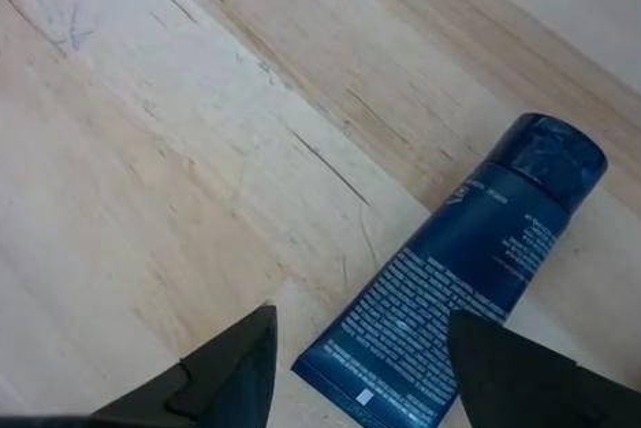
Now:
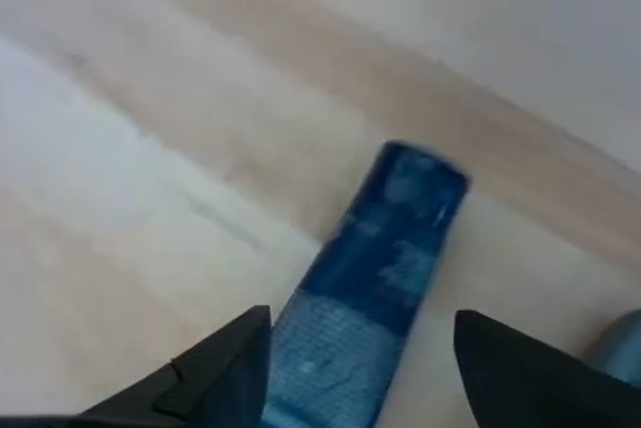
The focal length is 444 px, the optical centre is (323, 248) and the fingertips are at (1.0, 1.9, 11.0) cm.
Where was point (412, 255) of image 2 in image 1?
[536, 230]
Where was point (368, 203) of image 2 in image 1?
[497, 171]
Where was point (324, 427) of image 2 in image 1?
[408, 387]
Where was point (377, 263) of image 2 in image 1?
[501, 232]
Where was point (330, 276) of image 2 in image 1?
[441, 239]
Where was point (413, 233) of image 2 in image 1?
[539, 210]
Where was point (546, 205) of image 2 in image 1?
out of view
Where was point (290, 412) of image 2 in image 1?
[372, 369]
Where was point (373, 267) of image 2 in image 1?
[496, 235]
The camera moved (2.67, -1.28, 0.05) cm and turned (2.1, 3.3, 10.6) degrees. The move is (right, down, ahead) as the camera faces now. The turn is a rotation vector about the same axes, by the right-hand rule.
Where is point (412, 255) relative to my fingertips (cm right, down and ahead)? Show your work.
In image 1: (536, 230)
Lens distortion: small
Without the rotation = (536, 230) rotated by (-2.1, -3.3, -10.6) degrees = (500, 211)
Parallax in x = 500 − 412 = 88 px
Pixels from centre = 500 − 323 = 177 px
Depth = (focal length × move right − pixels from centre × move ahead) / parallax = (444 × 2.67 − 177 × 0.05) / 88 = (1185.48 − 8.85) / 88 = 1176.63 / 88 = 13.4 cm
Right of the camera = (x − centre x) × depth / focal length = (412 − 323) × 13.4 / 444 = 2.7 cm
Down from the camera = (y − centre y) × depth / focal length = (255 − 248) × 13.4 / 444 = 0.2 cm
From the fingertips = (right, down, depth) − fingertips = (2.7, 0.2, 13.4) − (1.0, 1.9, 11.0) = (1.7, -1.7, 2.4) cm
Would the fingertips close on that exact spot? no
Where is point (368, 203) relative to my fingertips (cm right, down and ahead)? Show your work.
In image 1: (497, 171)
Lens distortion: small
Without the rotation = (497, 171) rotated by (-2.1, -3.3, -10.6) degrees = (452, 161)
Parallax in x = 452 − 368 = 84 px
Pixels from centre = 452 − 323 = 129 px
Depth = (focal length × move right − pixels from centre × move ahead) / parallax = (444 × 2.67 − 129 × 0.05) / 84 = (1185.48 − 6.45) / 84 = 1179.03 / 84 = 14.0 cm
Right of the camera = (x − centre x) × depth / focal length = (368 − 323) × 14.0 / 444 = 1.4 cm
Down from the camera = (y − centre y) × depth / focal length = (203 − 248) × 14.0 / 444 = -1.4 cm
From the fingertips = (right, down, depth) − fingertips = (1.4, -1.4, 14.0) − (1.0, 1.9, 11.0) = (0.4, -3.3, 3.0) cm
Would the fingertips close on that exact spot? no
